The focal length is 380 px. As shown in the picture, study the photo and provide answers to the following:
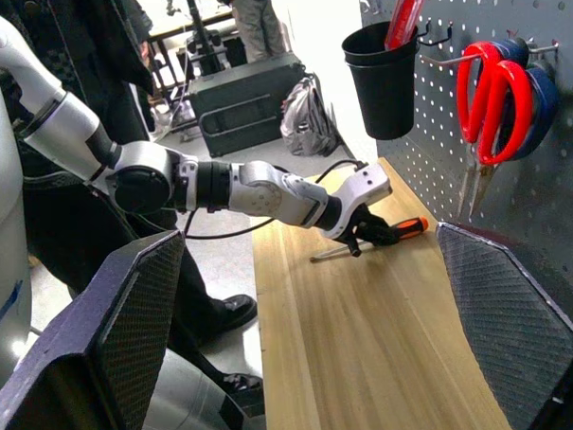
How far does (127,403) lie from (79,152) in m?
0.35

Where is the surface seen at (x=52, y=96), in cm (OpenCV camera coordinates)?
(-21.8, -11.1, 34.1)

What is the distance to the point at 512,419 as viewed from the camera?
75 millimetres

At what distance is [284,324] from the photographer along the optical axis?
470 millimetres

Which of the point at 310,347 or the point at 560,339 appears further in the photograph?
the point at 310,347

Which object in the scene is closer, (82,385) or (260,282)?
(82,385)

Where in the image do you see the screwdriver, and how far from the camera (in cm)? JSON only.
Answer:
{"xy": [396, 230], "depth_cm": 53.7}

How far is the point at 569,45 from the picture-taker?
252 mm

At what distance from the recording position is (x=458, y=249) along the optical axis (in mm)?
94

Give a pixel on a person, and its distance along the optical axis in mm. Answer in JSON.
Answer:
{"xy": [75, 54], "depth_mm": 636}

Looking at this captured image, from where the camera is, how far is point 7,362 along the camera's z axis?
0.29m

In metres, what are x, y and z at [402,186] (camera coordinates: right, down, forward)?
(0.206, -0.052, 0.667)

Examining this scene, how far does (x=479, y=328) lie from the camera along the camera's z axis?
8.6 centimetres

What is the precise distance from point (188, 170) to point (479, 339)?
0.37 meters

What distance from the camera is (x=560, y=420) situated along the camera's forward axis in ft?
0.22

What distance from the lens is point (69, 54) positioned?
623 millimetres

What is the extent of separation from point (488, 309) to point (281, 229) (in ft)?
1.84

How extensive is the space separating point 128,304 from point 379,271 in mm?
472

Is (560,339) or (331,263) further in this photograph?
(331,263)
